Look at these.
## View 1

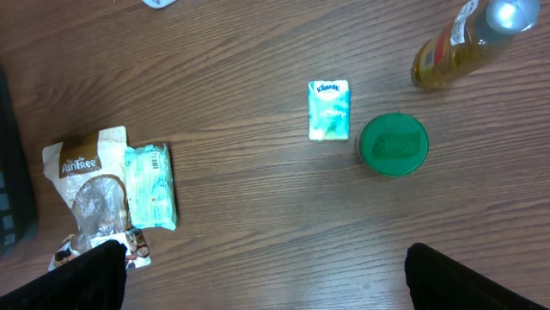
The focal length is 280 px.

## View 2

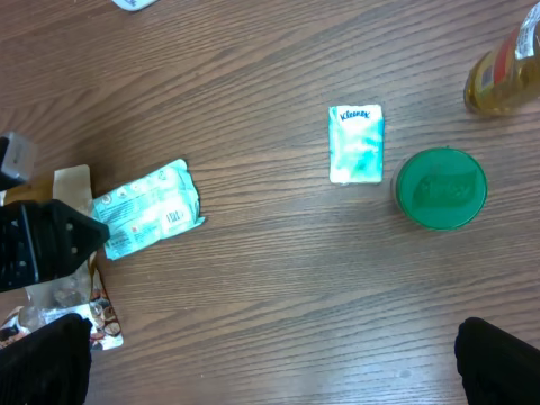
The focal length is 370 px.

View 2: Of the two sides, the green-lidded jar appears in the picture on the right.
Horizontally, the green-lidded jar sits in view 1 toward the right.
